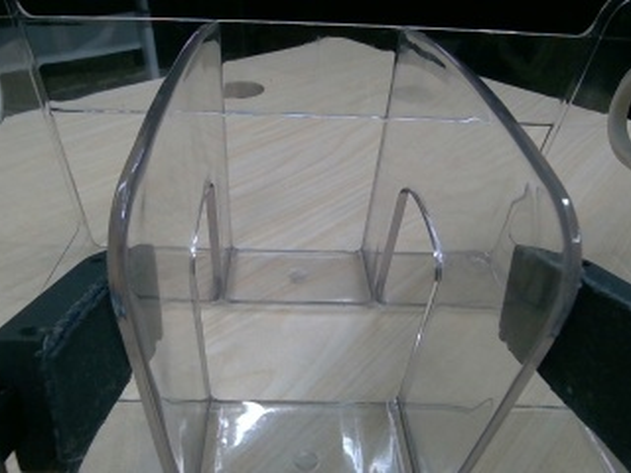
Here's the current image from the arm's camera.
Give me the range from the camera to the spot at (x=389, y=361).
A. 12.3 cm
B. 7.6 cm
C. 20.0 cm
C.
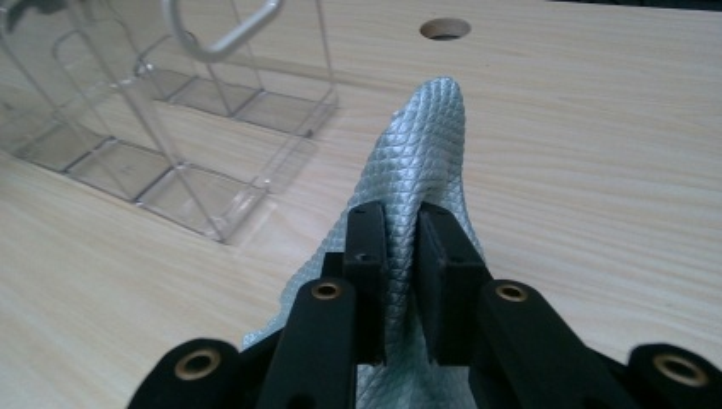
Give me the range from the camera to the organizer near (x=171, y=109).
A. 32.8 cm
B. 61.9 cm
A.
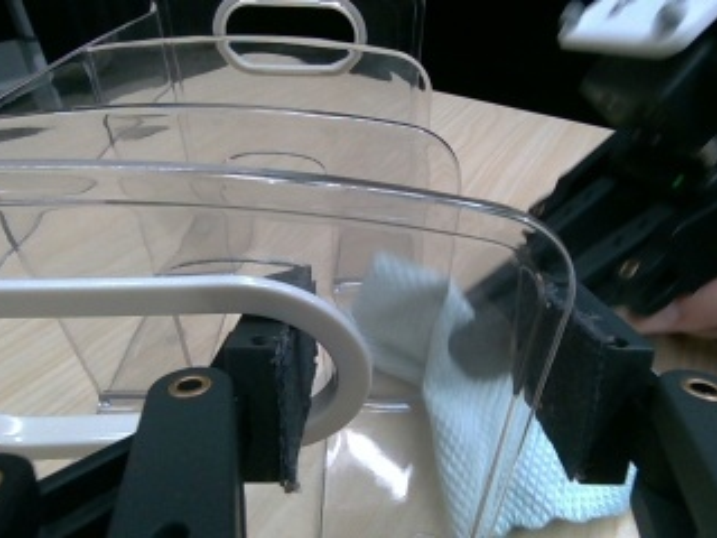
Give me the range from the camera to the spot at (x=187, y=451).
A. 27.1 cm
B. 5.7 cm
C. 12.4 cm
B.
